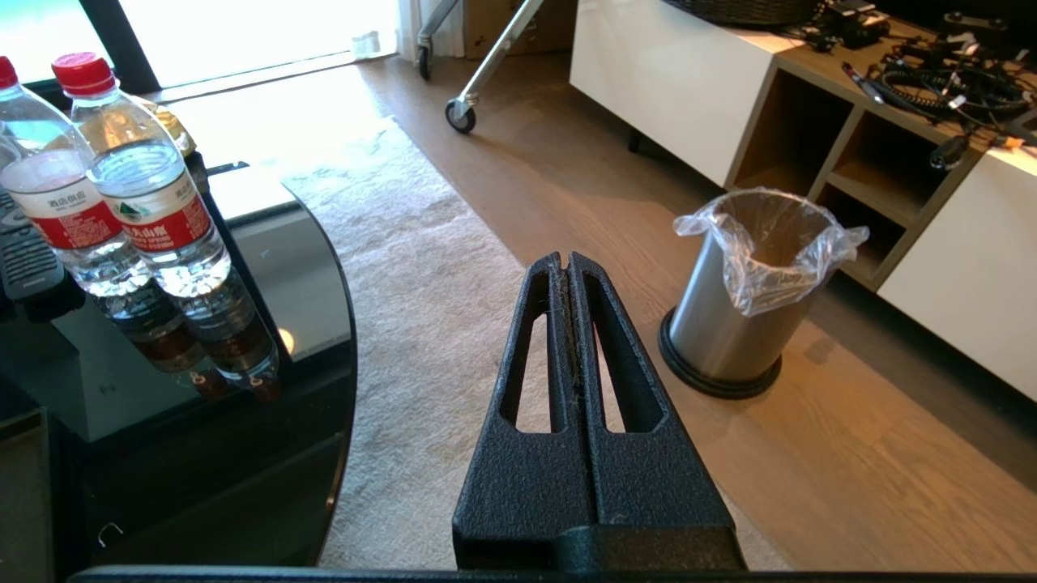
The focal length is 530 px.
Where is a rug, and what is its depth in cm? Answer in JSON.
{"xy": [433, 272], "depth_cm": 113.9}
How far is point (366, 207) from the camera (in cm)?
128.0
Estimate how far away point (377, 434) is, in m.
0.87
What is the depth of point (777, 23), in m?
1.02
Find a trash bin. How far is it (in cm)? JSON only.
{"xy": [779, 244], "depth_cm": 88.3}
